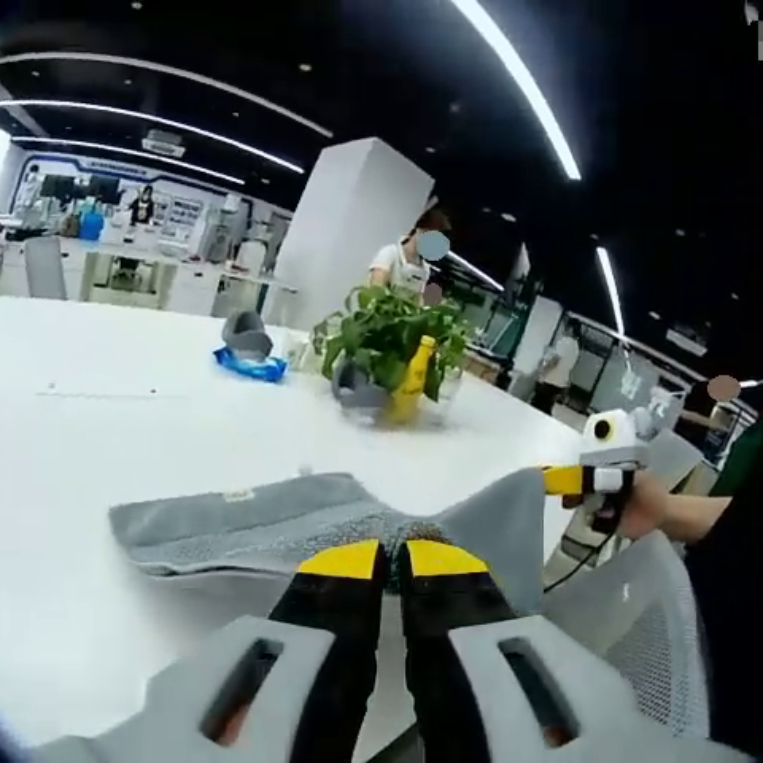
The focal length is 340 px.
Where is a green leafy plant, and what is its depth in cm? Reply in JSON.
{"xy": [379, 329], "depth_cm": 75.2}
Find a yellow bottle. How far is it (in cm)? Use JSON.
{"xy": [404, 401], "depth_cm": 75.7}
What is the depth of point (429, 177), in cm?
351.6
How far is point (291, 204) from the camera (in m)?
5.009
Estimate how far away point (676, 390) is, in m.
4.265
